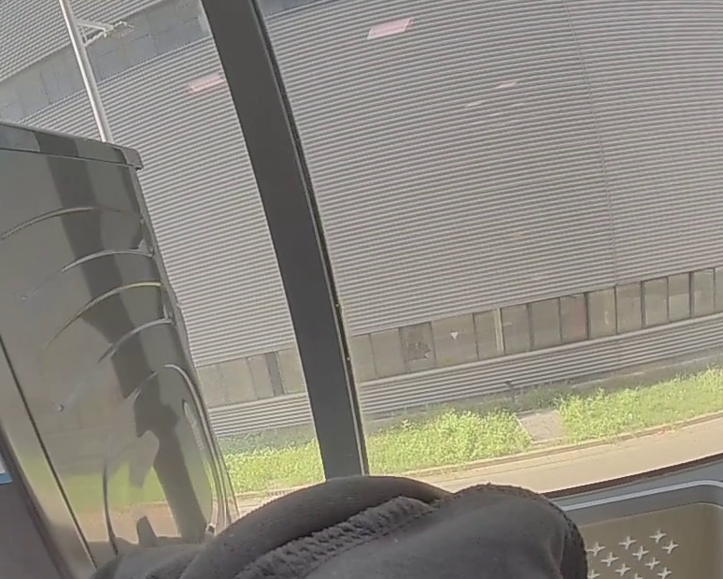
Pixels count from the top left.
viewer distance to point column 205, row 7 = 66.0 centimeters
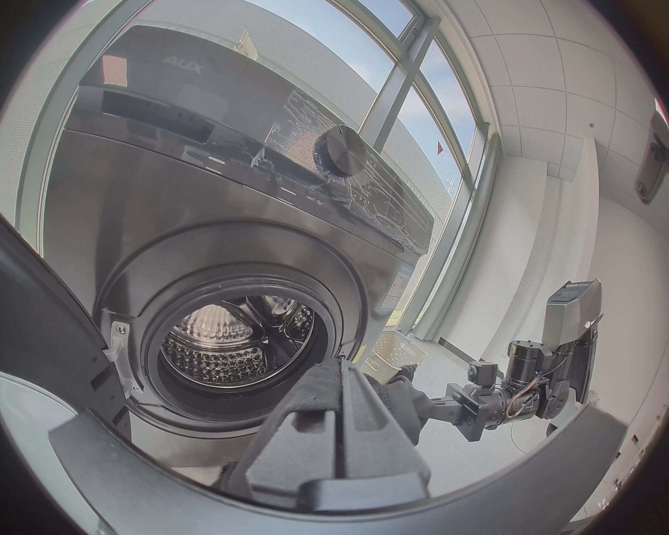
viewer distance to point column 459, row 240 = 182.3 centimeters
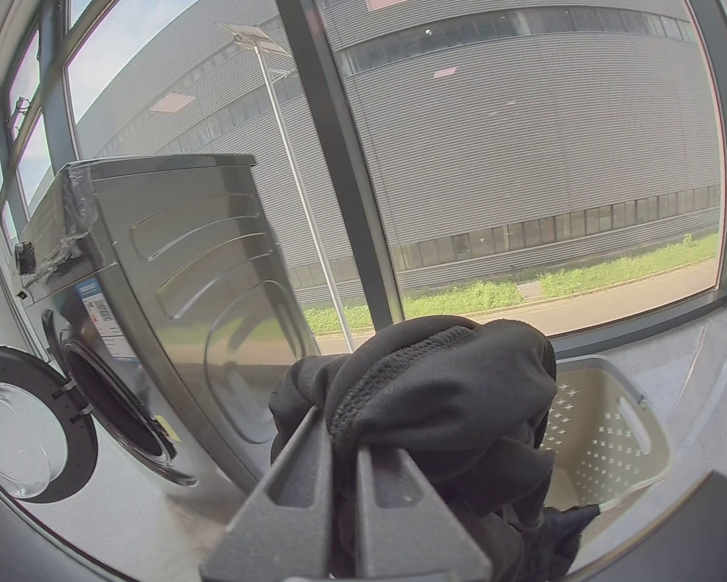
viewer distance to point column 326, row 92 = 52.5 centimeters
